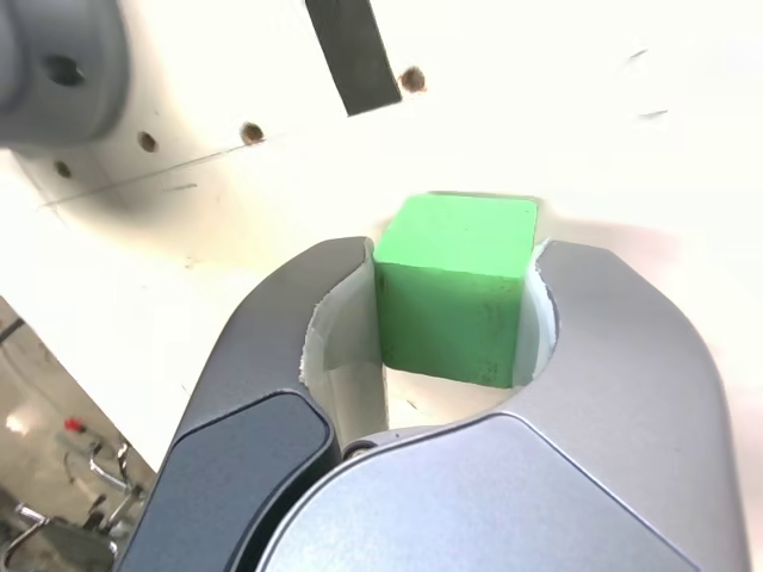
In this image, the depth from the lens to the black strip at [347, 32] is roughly 14.0 cm.
